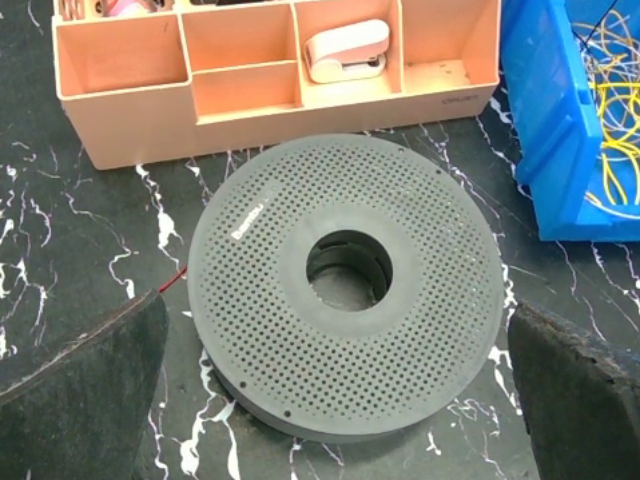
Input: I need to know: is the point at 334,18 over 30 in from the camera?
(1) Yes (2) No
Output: (2) No
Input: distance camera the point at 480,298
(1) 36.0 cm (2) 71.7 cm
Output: (1) 36.0 cm
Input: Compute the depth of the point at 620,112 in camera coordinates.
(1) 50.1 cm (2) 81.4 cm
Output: (1) 50.1 cm
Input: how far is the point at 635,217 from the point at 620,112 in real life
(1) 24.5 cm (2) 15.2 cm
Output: (2) 15.2 cm
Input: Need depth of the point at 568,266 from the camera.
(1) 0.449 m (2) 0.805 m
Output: (1) 0.449 m
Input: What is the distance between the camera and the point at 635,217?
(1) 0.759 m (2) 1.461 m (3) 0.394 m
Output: (3) 0.394 m
